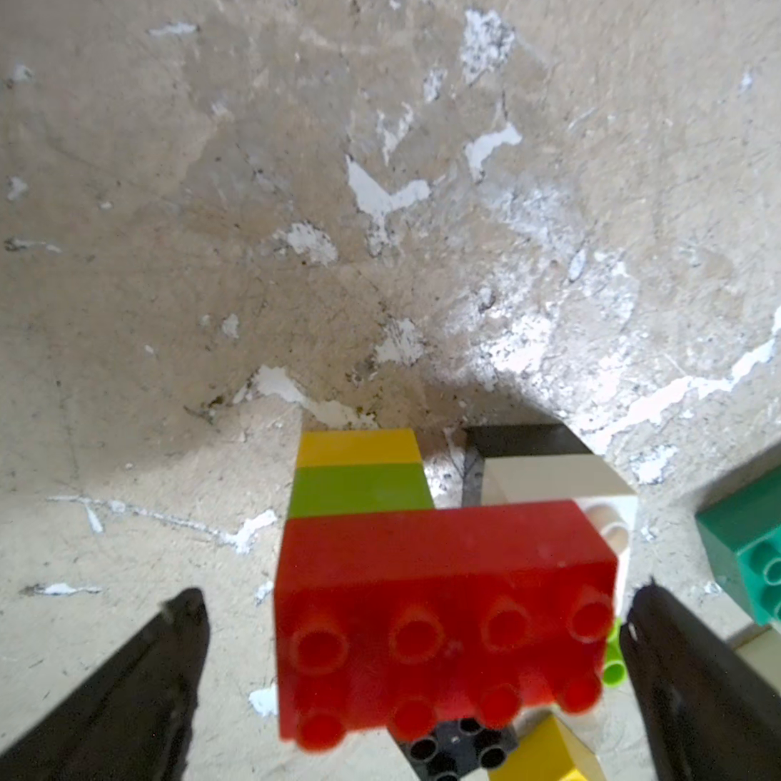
how big is the long red plastic brick lengthwise
Measure in centimetres. Leave out the unit.
Answer: 6
